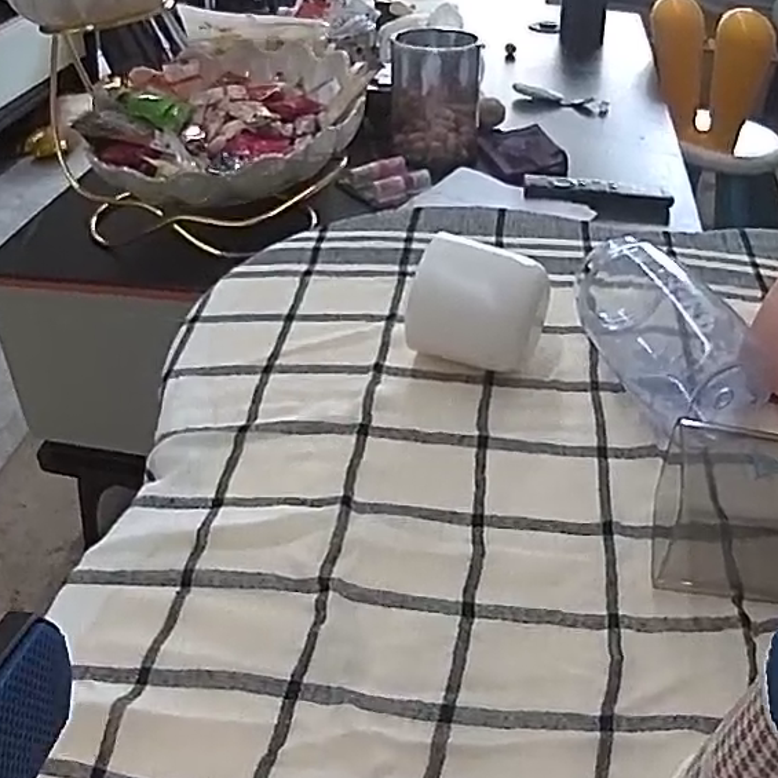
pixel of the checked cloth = x=375, y=574
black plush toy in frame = no
